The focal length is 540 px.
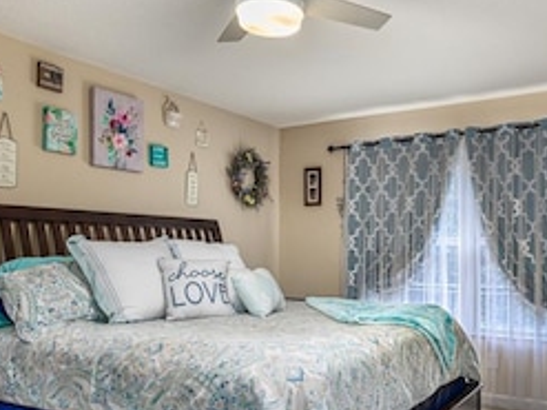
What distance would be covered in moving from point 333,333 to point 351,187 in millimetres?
2554

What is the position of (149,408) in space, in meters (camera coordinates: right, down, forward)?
(-0.47, 0.80, 2.10)

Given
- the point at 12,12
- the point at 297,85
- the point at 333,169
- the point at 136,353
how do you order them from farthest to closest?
the point at 333,169 → the point at 297,85 → the point at 12,12 → the point at 136,353

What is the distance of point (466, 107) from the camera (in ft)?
14.5

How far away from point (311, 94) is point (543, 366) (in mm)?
2776

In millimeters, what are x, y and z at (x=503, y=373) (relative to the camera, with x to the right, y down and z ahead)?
(1844, 1345, 4062)

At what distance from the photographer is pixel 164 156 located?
14.2 ft

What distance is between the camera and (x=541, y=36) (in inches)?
122

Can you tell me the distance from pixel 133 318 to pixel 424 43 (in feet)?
7.54

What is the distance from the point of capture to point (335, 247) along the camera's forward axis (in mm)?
5030

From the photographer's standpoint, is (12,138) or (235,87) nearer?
(12,138)

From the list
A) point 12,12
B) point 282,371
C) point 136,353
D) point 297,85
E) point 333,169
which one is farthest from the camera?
point 333,169

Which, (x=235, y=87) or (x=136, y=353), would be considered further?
(x=235, y=87)

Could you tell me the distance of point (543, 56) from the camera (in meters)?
3.40

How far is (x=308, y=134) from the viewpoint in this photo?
5301mm

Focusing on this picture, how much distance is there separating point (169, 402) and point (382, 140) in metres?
3.29

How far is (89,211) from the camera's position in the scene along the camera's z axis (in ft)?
12.3

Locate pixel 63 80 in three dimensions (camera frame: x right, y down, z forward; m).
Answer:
(-1.30, -0.76, 3.65)

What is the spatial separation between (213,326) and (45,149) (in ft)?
5.47

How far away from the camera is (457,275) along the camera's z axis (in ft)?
14.3

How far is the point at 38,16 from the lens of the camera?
3.11m

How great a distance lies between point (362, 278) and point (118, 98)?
245 cm
